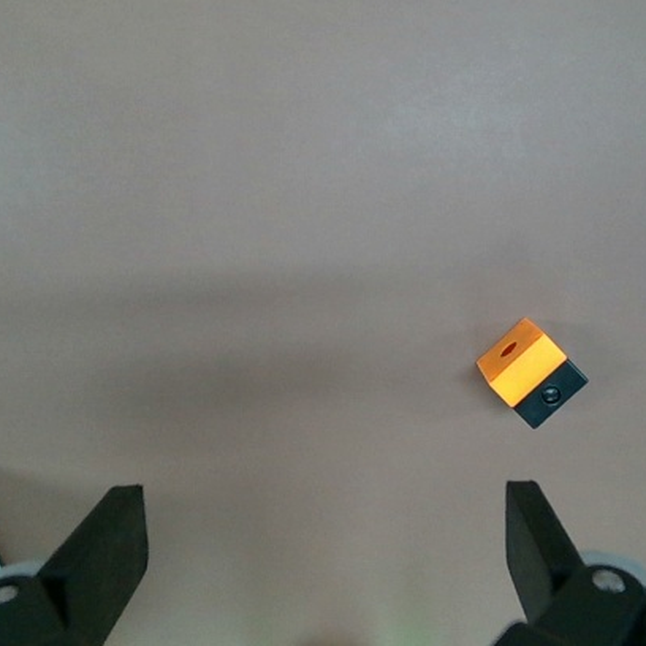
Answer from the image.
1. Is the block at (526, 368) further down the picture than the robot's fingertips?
no
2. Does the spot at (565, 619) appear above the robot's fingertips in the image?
no
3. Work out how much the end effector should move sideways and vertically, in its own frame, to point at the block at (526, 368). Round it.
16 centimetres right and 8 centimetres down
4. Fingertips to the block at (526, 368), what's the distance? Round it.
44 centimetres
